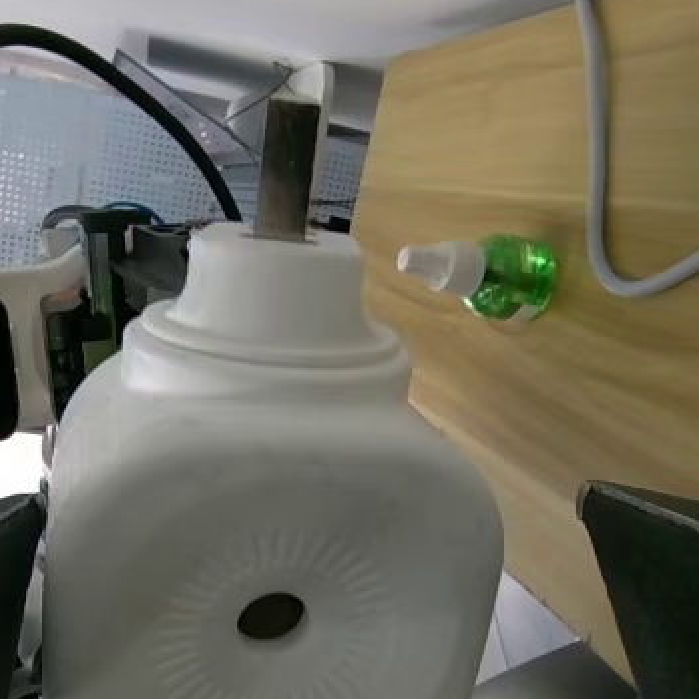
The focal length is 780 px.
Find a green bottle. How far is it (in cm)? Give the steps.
Position in the image: (502, 273)
Edge pixels: (419, 277), (554, 277)
Size in pixels = 554 - 419 = 135 px
True size ≈ 6.6 cm
Depth = focal length · true size / size in pixels = 780 · 6.6 / 135 = 38.1 cm
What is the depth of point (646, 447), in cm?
32.1
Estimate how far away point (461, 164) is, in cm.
48.4
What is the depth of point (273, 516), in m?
0.084
